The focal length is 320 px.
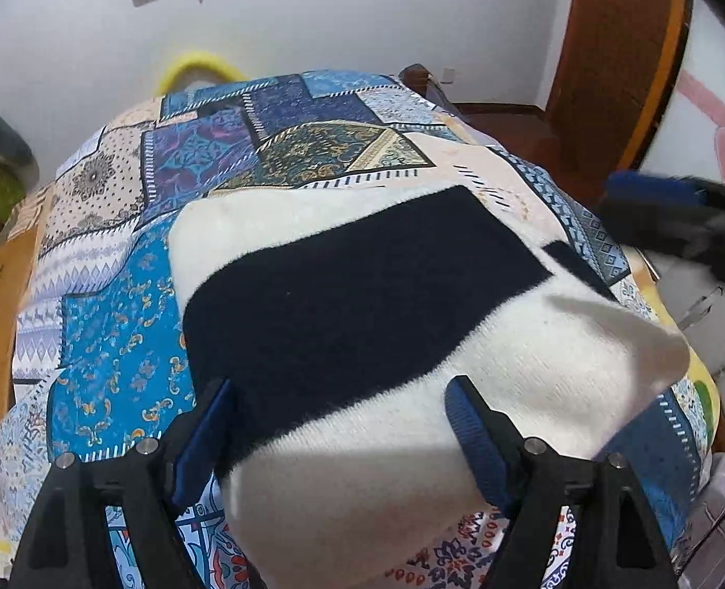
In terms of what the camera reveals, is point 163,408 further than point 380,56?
No

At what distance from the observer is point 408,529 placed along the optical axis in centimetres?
8.2

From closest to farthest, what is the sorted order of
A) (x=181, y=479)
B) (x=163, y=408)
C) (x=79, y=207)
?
(x=181, y=479) < (x=163, y=408) < (x=79, y=207)

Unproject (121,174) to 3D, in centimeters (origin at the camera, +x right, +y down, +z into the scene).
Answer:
(-40.2, -20.6, 39.5)

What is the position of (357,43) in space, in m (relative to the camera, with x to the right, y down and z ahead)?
(-0.002, -1.154, 1.132)

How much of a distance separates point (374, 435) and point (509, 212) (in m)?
0.246

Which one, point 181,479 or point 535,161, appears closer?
point 181,479

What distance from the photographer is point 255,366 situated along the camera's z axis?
114mm

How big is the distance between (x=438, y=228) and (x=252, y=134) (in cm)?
41.9

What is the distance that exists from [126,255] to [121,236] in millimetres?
85

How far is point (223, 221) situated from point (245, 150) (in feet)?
0.919

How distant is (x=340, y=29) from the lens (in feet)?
3.432

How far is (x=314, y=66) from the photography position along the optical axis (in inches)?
45.58

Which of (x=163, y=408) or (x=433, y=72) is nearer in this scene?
(x=163, y=408)

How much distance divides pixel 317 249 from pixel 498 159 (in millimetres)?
279

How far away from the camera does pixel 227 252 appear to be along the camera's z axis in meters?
0.163

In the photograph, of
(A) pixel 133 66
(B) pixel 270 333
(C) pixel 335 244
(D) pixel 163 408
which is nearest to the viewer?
(B) pixel 270 333

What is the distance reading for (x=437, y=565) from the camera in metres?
0.099

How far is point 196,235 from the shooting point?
18.1 cm

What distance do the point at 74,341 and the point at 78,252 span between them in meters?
0.143

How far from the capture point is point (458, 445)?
0.305 feet

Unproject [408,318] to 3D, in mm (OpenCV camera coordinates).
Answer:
(18, 9, 126)

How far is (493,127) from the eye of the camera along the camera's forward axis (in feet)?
5.179
